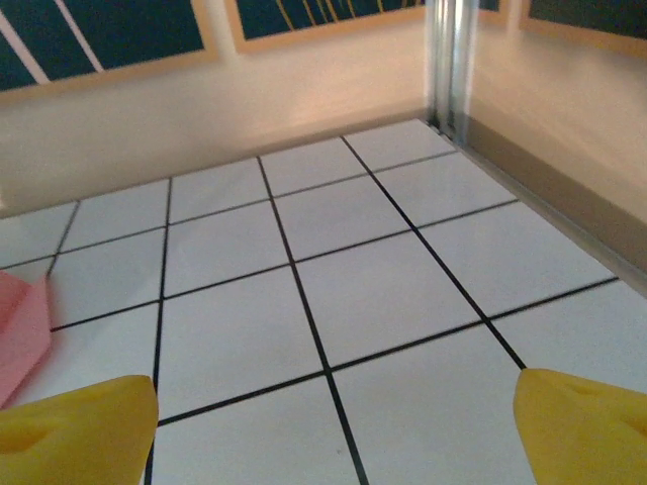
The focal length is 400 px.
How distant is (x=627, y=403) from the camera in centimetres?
7.1

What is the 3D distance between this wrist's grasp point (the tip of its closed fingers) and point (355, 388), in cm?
13.4

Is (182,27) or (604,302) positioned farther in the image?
(182,27)

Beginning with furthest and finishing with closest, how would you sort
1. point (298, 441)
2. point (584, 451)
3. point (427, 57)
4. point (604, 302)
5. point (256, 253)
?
point (427, 57), point (256, 253), point (604, 302), point (298, 441), point (584, 451)

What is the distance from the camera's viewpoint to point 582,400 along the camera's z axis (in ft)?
0.235

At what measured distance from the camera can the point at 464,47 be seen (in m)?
0.436

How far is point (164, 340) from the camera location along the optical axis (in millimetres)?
263

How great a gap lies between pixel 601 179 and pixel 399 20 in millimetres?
272

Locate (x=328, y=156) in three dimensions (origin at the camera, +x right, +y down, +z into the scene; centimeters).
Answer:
(0.5, -9.9, 43.8)

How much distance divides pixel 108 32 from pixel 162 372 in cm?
33.7

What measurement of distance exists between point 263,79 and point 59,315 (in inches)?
12.09

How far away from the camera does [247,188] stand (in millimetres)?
407

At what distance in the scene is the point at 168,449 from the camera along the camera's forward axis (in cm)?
20.5

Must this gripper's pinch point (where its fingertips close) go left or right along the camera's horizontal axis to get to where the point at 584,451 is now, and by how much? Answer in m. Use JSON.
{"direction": "right", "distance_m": 0.043}

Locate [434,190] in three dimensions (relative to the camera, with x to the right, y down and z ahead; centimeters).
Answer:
(10.0, -5.1, 36.0)

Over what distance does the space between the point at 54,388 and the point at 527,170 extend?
0.433m

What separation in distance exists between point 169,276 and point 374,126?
0.316m

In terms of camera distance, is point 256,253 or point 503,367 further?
point 256,253

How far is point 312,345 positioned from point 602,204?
261 mm

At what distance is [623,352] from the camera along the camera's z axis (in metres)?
0.214

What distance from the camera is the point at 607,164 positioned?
30.9cm

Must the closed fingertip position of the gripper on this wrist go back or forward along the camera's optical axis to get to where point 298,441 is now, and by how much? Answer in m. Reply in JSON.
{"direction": "forward", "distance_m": 0.107}

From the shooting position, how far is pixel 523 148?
0.396 m

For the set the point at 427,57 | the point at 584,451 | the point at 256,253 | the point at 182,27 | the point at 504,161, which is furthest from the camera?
the point at 427,57

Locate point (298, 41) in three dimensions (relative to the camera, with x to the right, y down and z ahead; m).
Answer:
(-0.026, -0.222, 0.430)

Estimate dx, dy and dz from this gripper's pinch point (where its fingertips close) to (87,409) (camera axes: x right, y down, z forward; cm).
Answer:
(-4.6, -0.4, -2.0)
